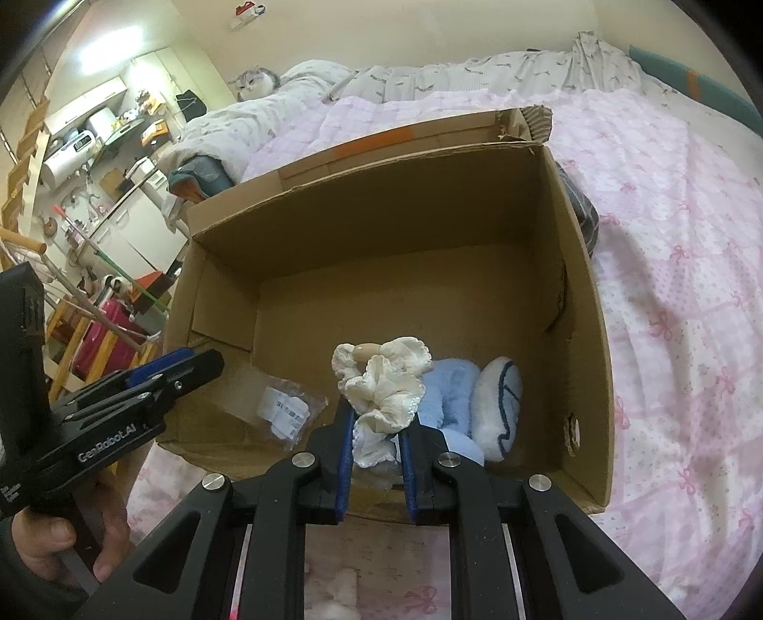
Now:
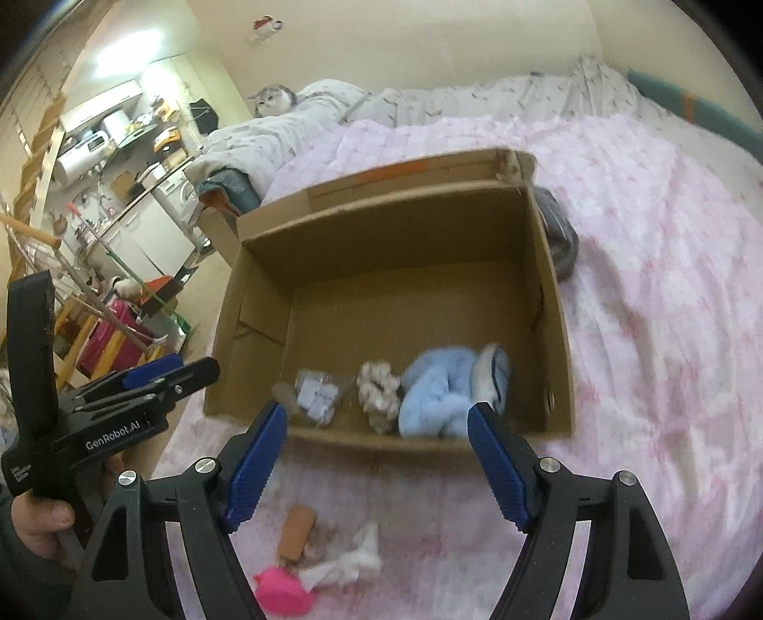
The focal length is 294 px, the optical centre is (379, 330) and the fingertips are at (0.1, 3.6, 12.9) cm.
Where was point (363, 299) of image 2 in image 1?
[338, 295]
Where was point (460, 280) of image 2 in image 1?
[456, 269]
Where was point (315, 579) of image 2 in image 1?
out of view
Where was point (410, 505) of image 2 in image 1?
[393, 553]
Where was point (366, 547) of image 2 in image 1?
[342, 599]
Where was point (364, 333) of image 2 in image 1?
[340, 337]
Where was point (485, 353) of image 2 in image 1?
[490, 370]
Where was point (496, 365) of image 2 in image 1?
[504, 387]
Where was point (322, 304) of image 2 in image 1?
[292, 303]
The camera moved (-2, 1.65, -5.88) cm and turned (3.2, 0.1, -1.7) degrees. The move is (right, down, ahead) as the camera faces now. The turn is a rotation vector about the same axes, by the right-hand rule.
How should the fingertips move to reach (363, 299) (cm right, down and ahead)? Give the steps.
Match in image 1: (338, 295)
Lens distortion: small
Without the rotation = (338, 295) rotated by (-3.2, -0.1, 1.7) degrees = (338, 310)
Shift in x = 338 − 363 = -25 px
Pixels from centre = 338 − 379 = -41 px
Depth = (focal length × move right − pixels from centre × move ahead) ÷ shift = (294 × (-2) − (-41) × (-5.88)) ÷ (-25) = (-588 − 241.08) ÷ (-25) = -829.08 ÷ (-25) = 33.2 cm
Right of the camera = (x − centre x) × depth ÷ focal length = (363 − 379) × 33.2 ÷ 294 = -1.8 cm
Down from the camera = (y − centre y) × depth ÷ focal length = (299 − 330) × 33.2 ÷ 294 = -3.5 cm
From the fingertips = (right, down, depth) − fingertips = (-1.8, -3.5, 33.2) − (0.1, 3.6, 12.9) = (-1.9, -7.1, 20.3) cm
Between the fingers? no
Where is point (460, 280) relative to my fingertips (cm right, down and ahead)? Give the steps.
Match in image 1: (456, 269)
Lens distortion: small
Without the rotation = (456, 269) rotated by (-3.2, -0.1, 1.7) degrees = (456, 288)
Shift in y = 288 − 280 = 8 px, too small to triangulate
Depth by eye ≈ 29.1 cm
Right of the camera ≈ 8.4 cm
Down from the camera ≈ -5.1 cm
From the fingertips = (right, down, depth) − fingertips = (8.4, -5.1, 29.1) − (0.1, 3.6, 12.9) = (8.3, -8.7, 16.2) cm
Between the fingers? no
